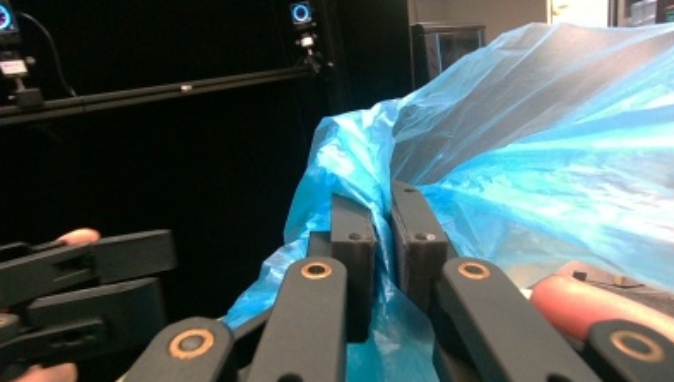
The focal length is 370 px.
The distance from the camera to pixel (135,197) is 111.1 cm.
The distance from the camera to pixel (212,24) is 119.9 cm.
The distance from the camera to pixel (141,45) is 105.0 cm.
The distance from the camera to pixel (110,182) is 106.1 cm.
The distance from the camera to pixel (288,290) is 6.6 cm.
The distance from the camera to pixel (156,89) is 106.2 cm.
